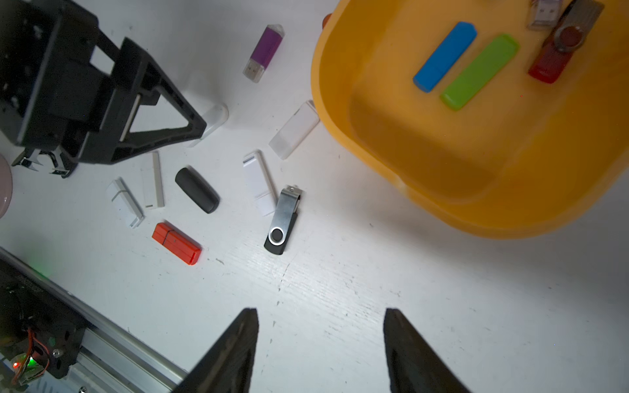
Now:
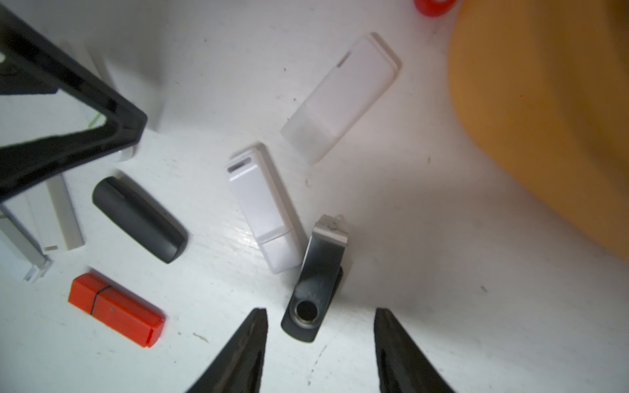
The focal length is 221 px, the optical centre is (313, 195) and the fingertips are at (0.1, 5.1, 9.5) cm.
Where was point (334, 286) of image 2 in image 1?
[291, 220]
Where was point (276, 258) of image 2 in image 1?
[262, 207]
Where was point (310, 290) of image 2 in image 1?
[278, 222]
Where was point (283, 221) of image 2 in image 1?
[268, 187]
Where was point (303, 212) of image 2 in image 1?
[278, 184]
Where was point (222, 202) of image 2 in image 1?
[239, 181]
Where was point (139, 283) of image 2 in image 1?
[190, 228]
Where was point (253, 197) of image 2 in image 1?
[254, 175]
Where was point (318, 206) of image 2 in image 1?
[285, 181]
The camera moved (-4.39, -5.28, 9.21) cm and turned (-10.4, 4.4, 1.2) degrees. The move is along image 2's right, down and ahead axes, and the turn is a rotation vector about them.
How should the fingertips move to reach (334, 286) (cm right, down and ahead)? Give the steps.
Same point in image 1: (291, 220)
Lens distortion: small
Without the rotation = (291, 220) rotated by (10.4, -4.4, -1.2) degrees = (274, 180)
Parallax in y = 180 - 286 = -106 px
Pixels from centre = 180 - 195 = -15 px
Depth = (focal length * move down - pixels from centre * move ahead) / parallax = (221 * (-5.28) - (-15) * 9.21) / (-106) = (-1166.88 - (-138.15)) / (-106) = -1028.73 / (-106) = 9.7 cm
Right of the camera ~ 0.9 cm
Down from the camera ~ 3.7 cm
Offset = (right, down, depth) - fingertips = (0.9, 3.7, 9.7) - (0.1, 5.1, 9.5) = (0.8, -1.4, 0.2) cm
Is that point where the fingertips would close? maybe
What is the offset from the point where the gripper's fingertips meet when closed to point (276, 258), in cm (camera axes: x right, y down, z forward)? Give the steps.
Same point in image 1: (262, 207)
Lens distortion: small
Without the rotation = (262, 207) rotated by (10.4, -4.4, -1.2) degrees = (243, 168)
Parallax in y = 168 - 258 = -90 px
Pixels from centre = 168 - 195 = -27 px
Depth = (focal length * move down - pixels from centre * move ahead) / parallax = (221 * (-5.28) - (-27) * 9.21) / (-90) = (-1166.88 - (-248.67)) / (-90) = -918.21 / (-90) = 10.2 cm
Right of the camera ~ -1.8 cm
Down from the camera ~ 2.7 cm
Offset = (right, down, depth) - fingertips = (-1.8, 2.7, 10.2) - (0.1, 5.1, 9.5) = (-1.9, -2.4, 0.7) cm
Is that point where the fingertips would close? no
